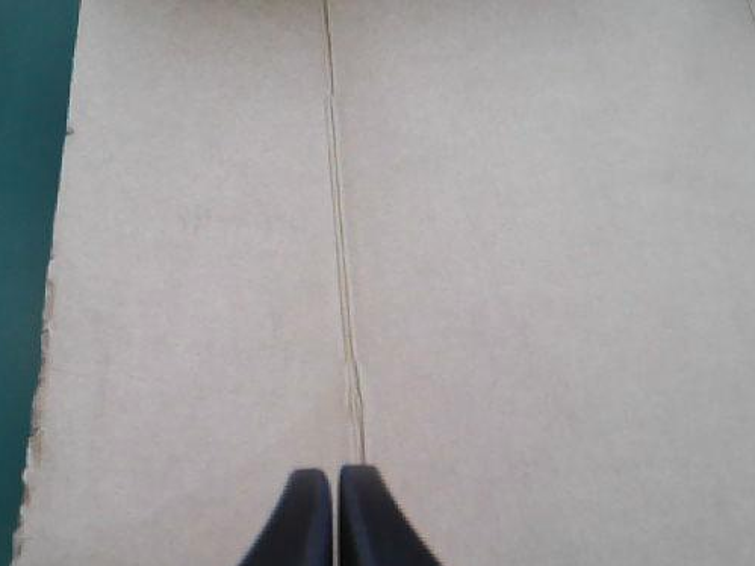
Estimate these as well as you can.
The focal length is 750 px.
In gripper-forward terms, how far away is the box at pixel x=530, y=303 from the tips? 13.5 centimetres
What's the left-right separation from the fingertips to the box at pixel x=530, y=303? Right 6.7 centimetres
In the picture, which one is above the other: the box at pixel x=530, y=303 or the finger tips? The box at pixel x=530, y=303
